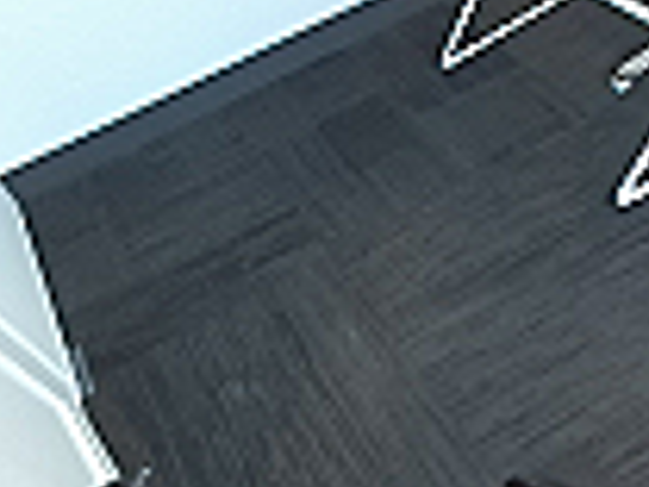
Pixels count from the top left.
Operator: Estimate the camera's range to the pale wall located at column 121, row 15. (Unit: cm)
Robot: 106.2 centimetres
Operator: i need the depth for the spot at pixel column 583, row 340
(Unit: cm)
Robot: 98.8 centimetres
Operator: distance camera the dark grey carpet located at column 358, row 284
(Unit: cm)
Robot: 107.1 centimetres
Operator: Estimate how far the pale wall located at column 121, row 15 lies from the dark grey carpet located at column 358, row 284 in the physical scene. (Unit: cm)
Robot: 72.5 centimetres
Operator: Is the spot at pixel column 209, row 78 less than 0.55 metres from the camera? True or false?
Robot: False
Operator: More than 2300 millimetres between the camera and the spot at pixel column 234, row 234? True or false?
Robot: False
